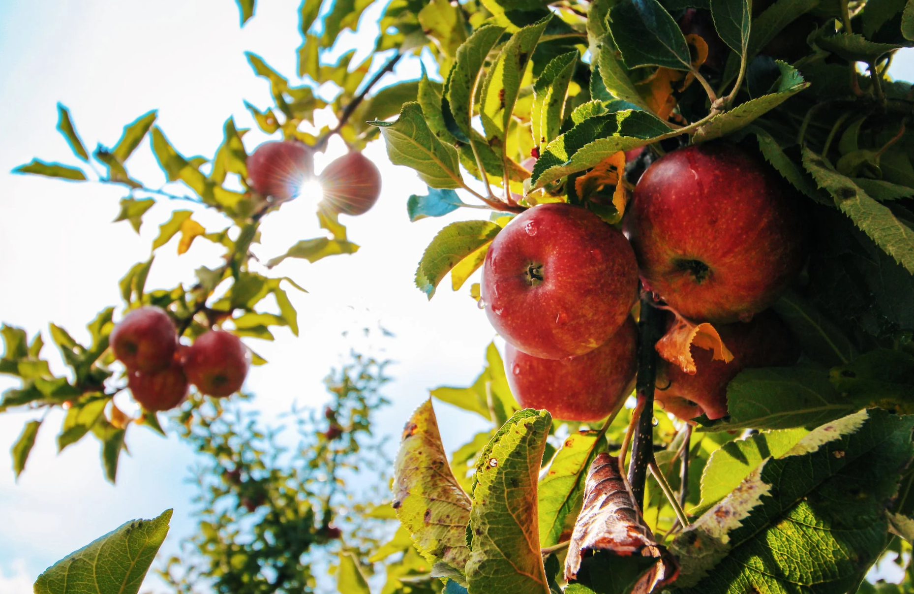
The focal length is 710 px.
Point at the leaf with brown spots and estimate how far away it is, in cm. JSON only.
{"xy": [431, 495], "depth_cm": 30.4}
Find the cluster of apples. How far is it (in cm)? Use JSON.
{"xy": [675, 258], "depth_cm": 33.0}
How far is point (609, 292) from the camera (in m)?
0.32
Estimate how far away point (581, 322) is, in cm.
32.6
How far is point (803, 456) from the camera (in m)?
0.23
